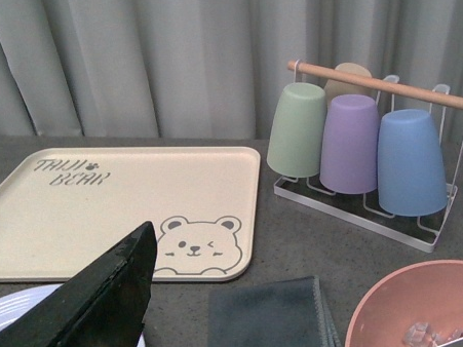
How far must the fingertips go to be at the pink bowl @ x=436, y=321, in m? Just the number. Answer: 0.324
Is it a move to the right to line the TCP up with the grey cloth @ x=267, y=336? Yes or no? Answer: No
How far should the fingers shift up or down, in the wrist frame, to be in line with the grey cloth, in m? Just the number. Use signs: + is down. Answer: 0.286
